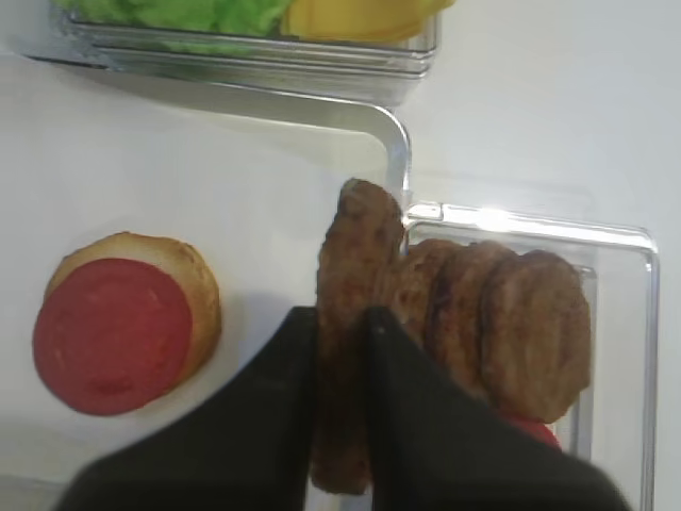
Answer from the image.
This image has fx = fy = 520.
The range from the camera to the patty at (351,266) is 122 millimeters.
Of the point at (344,272) and the point at (37,28), the one farther from the camera is the point at (37,28).
The real-world distance between the point at (344,272) and the patty at (351,266) is approximately 2 millimeters.
